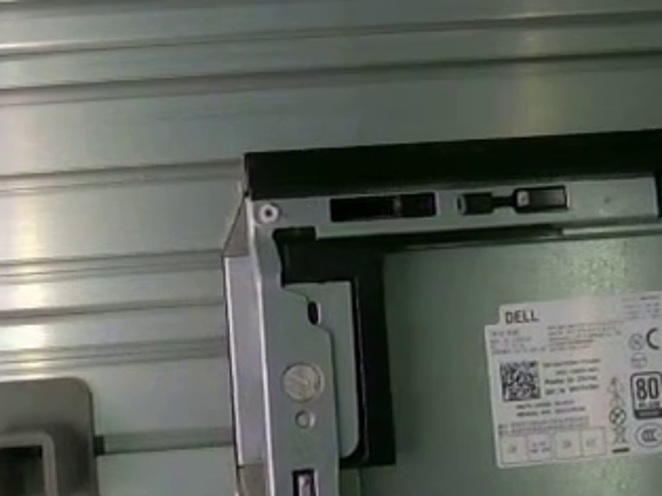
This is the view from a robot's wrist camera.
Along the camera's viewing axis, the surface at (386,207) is 8 in out.
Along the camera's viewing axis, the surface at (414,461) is 9 in out.
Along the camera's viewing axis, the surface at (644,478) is 9 in out.
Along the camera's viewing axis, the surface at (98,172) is 15 in out.
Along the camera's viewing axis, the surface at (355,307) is 8 in out.
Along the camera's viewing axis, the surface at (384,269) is 9 in out.
